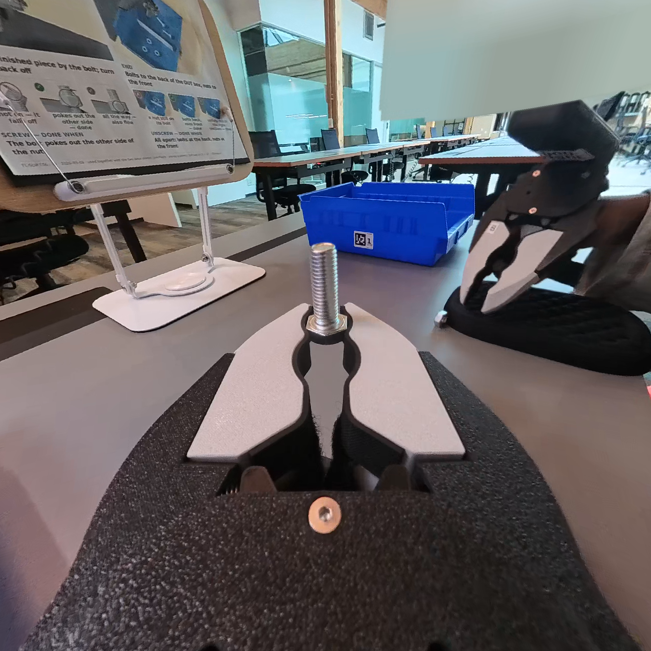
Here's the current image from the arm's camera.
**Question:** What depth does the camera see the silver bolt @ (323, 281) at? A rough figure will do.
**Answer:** 4 in

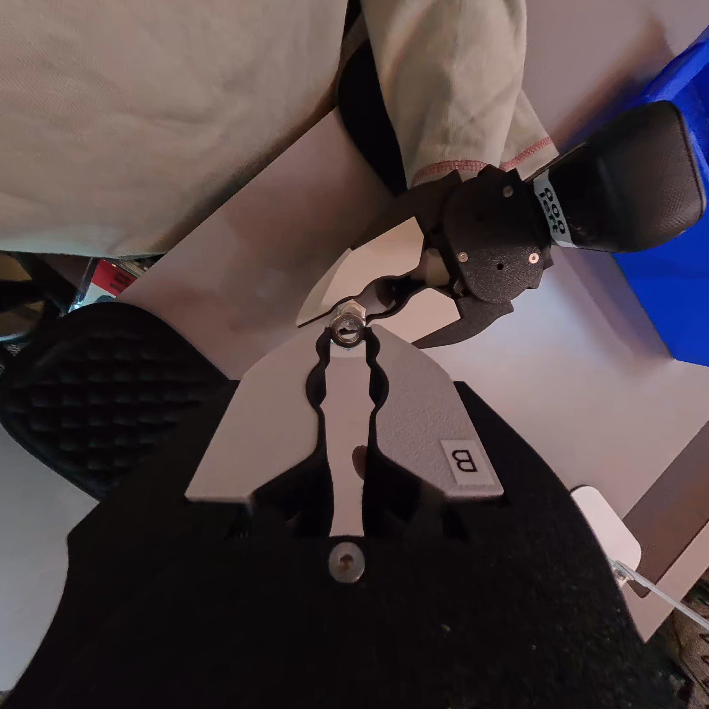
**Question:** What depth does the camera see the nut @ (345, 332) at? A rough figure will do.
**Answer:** 6 in

